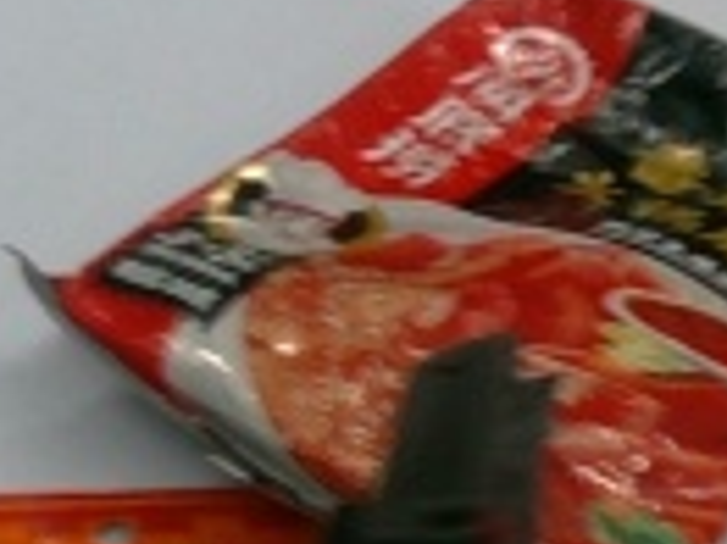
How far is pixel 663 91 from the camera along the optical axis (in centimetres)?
33.6

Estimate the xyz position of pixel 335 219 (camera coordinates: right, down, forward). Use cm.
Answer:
(-0.5, -1.1, 28.0)

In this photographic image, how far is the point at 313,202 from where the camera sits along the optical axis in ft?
0.934

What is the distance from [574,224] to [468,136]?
0.141 feet

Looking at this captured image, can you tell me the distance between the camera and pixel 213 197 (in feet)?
0.906

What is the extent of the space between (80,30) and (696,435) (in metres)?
0.235

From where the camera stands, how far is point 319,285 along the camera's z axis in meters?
0.244

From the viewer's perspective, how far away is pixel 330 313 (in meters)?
0.238

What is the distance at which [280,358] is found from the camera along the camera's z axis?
231mm

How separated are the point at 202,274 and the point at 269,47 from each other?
146 millimetres

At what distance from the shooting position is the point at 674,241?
11.06 inches

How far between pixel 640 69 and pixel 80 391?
176 millimetres

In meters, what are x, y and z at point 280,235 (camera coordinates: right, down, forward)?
(-0.017, -0.007, 0.268)

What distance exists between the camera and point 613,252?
0.271m

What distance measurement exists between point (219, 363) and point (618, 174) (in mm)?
132

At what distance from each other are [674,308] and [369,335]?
0.223 feet

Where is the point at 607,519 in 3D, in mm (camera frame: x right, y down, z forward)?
(44, 44, 208)

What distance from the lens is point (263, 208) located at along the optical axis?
0.278 meters
